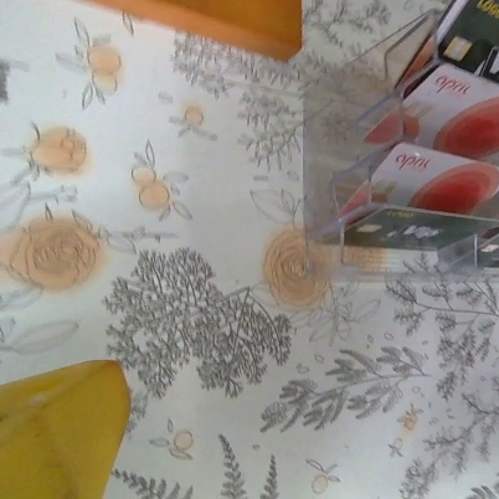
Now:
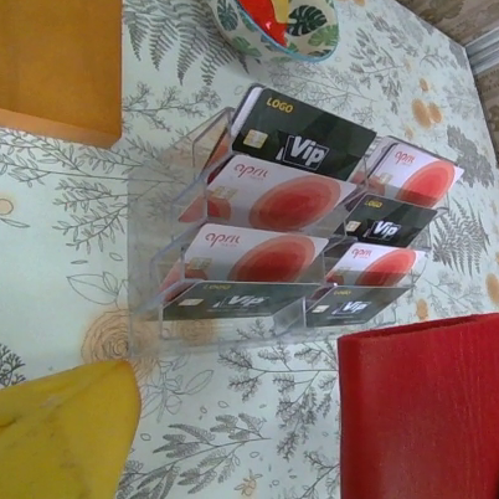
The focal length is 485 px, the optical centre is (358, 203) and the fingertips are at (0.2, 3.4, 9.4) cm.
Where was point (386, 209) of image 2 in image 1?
out of view
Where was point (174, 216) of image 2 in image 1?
[358, 136]
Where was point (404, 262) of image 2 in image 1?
out of view
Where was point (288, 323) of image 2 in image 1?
[453, 260]
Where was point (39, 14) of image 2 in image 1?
out of view
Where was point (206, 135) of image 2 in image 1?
[402, 44]
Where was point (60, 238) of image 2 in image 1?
[243, 153]
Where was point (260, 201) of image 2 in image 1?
[451, 123]
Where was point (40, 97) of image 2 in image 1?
[228, 2]
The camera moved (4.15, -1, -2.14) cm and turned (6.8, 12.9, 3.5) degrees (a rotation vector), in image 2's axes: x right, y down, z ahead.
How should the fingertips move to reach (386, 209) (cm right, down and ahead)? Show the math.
In image 1: out of view, so can't triangulate
Estimated depth ≈ 31.9 cm
Right of the camera = (x - centre x) · depth / focal length = (386 - 358) · 31.9 / 485 = 1.8 cm
Down from the camera = (y - centre y) · depth / focal length = (209 - 203) · 31.9 / 485 = 0.4 cm
From the fingertips = (right, down, depth) - fingertips = (1.8, 0.4, 31.9) - (0.2, 3.4, 9.4) = (1.6, -3.0, 22.5) cm
Between the fingers? no
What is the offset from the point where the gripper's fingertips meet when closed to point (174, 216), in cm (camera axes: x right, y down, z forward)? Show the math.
In image 1: (358, 136)
Lens distortion: small
Corrected for the turn = (358, 136) rotated by (-6.8, -12.9, -3.5) degrees = (245, 197)
Parallax in x = 245 - 174 = 71 px
Pixels from centre = 245 - 358 = -113 px
Depth = (focal length · move right - pixels from centre · move ahead) / parallax = (485 · 4.15 - (-113) · (-2.14)) / 71 = (2012.75 - 241.82) / 71 = 1770.93 / 71 = 24.9 cm
Right of the camera = (x - centre x) · depth / focal length = (174 - 358) · 24.9 / 485 = -9.4 cm
Down from the camera = (y - centre y) · depth / focal length = (216 - 203) · 24.9 / 485 = 0.7 cm
From the fingertips = (right, down, depth) - fingertips = (-9.4, 0.7, 24.9) - (0.2, 3.4, 9.4) = (-9.6, -2.7, 15.5) cm
Between the fingers? no
